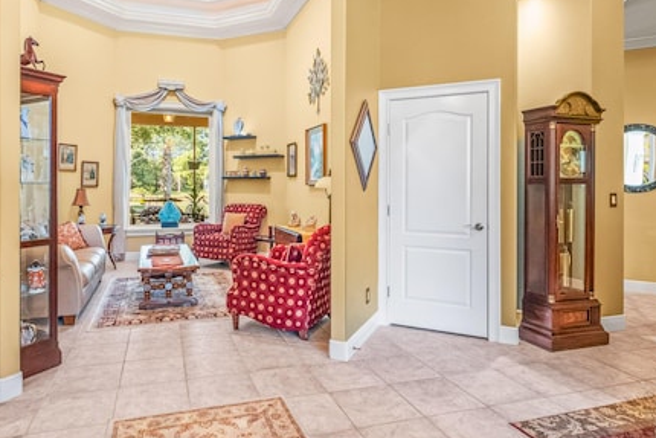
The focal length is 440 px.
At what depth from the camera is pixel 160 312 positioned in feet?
15.2

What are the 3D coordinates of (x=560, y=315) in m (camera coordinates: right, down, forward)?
(1.91, 0.79, 3.91)

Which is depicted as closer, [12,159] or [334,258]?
[12,159]

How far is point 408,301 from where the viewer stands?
432cm

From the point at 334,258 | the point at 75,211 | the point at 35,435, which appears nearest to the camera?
the point at 35,435

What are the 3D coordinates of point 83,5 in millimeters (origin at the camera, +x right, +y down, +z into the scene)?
(-3777, -3291, 6249)

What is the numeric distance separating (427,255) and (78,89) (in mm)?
5907

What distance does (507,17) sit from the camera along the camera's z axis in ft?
12.5

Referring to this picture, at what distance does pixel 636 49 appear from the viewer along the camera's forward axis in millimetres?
5982

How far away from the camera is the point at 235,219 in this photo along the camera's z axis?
7231 millimetres

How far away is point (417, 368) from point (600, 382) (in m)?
1.22

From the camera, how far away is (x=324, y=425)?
2.58 m

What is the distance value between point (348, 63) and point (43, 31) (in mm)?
5137

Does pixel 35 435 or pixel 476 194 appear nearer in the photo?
pixel 35 435

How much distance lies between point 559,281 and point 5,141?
14.2 ft

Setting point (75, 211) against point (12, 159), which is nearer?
point (12, 159)

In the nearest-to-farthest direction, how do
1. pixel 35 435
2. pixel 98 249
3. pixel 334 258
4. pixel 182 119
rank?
pixel 35 435
pixel 334 258
pixel 98 249
pixel 182 119

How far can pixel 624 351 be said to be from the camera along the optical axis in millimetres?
3953

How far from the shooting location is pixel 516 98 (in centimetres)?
387

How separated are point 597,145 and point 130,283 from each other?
18.4 ft

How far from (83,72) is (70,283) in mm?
4102

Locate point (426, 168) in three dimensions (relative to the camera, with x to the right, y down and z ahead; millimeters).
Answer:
(897, -477, 4168)

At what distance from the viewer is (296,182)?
22.6 ft
